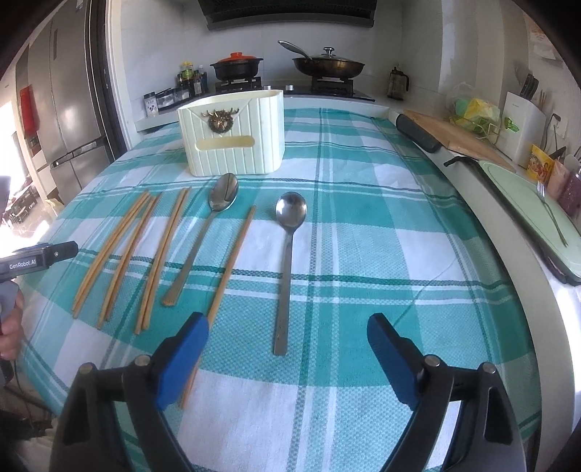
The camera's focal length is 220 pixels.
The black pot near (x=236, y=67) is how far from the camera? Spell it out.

Seventy-two centimetres

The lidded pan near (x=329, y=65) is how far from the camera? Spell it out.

Sixty-five centimetres

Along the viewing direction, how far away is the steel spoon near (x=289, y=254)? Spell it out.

Twenty-two centimetres

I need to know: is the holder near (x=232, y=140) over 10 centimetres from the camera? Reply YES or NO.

YES

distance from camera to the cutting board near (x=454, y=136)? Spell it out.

Thirty-four centimetres

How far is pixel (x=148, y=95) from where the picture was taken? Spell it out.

Sixty-five centimetres

